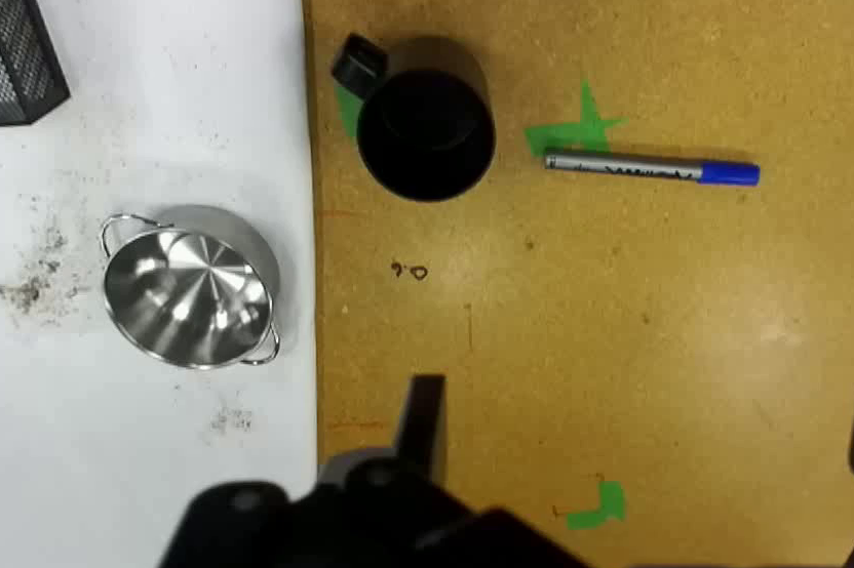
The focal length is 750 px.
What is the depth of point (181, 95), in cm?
53.1
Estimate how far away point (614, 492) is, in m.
0.79
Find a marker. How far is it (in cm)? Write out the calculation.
Position in the image: (707, 171)
Endpoints: (544, 159), (759, 175)
Span in pixels = sqrt((759 - 544)^2 + (175 - 159)^2) = 216 px
Real span: about 16.8 cm
Distance = focal length * real span / span in pixels = 750 * 16.8 / 216 = 58.3 cm
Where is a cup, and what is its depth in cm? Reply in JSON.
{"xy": [425, 135], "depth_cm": 52.1}
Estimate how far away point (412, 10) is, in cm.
51.4
